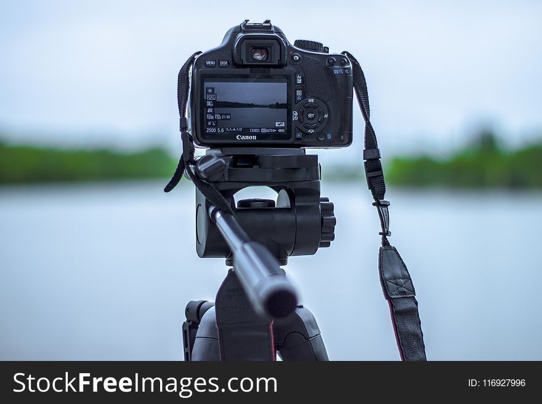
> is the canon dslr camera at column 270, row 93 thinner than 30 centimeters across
Yes
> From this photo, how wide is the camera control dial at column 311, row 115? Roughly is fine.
3 centimeters
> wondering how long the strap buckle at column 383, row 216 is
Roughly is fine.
3 centimeters
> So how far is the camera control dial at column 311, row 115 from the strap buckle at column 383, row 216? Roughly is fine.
11 centimeters
